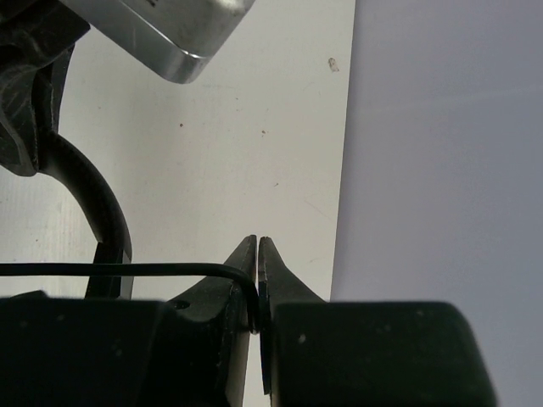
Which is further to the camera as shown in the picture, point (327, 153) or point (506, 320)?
point (327, 153)

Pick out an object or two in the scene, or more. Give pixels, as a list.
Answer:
- cord [127,270]

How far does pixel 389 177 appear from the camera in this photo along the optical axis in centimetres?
61.1

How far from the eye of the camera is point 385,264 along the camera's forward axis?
24.08 inches

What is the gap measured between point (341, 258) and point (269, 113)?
1.082ft

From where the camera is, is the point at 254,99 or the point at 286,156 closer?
the point at 254,99

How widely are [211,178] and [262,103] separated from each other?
155 millimetres

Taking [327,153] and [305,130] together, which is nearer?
[305,130]

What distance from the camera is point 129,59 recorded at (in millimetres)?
410

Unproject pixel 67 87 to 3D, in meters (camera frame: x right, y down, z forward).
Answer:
(-0.232, -0.137, 0.372)

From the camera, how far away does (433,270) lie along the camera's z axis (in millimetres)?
545

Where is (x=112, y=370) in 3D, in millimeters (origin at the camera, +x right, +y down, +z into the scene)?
(-14, 15, 30)

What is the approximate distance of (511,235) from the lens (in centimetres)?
46.3

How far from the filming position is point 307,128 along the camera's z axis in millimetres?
611

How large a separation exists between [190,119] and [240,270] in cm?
40.6

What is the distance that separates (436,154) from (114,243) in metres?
0.537

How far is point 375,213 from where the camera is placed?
63.2 centimetres

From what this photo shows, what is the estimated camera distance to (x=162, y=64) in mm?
67
